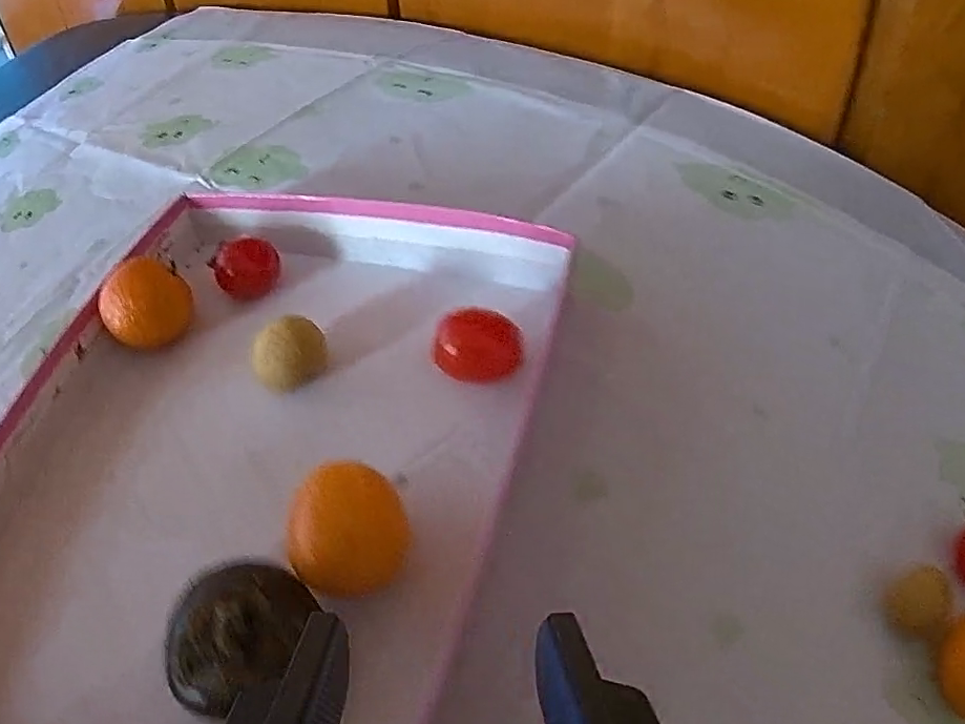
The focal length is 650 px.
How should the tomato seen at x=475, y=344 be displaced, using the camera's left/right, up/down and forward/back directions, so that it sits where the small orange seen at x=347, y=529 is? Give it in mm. 36 to the left; 56 down; 42 back
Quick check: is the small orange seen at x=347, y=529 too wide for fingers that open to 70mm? no
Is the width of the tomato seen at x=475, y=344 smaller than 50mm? yes
